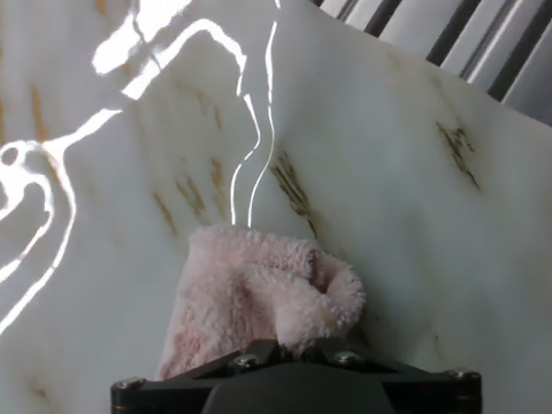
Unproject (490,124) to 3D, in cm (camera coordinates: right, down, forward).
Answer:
(11.9, -4.6, 28.2)

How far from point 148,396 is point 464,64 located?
25.1cm

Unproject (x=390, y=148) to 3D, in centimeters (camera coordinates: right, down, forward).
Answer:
(6.4, -3.3, 28.8)

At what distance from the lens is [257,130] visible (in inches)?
11.84

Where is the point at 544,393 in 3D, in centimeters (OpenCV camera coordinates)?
(14.1, 9.8, 26.8)

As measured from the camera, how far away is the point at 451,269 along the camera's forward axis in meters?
0.279

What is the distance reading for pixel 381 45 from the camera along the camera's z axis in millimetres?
294

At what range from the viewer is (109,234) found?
0.308 meters

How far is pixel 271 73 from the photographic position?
0.302 m

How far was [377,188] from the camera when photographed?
0.944 ft

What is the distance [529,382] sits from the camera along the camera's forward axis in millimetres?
269

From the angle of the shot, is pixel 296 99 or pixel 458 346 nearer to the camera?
pixel 458 346

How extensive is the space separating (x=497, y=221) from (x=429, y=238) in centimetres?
3.8

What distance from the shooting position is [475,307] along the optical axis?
10.85 inches

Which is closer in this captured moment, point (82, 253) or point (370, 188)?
point (370, 188)

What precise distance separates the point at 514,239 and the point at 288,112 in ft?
0.472

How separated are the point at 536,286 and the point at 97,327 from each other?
0.244 metres

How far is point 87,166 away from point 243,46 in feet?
0.379

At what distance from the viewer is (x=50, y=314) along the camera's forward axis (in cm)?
30.9

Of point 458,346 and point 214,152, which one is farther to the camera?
point 214,152
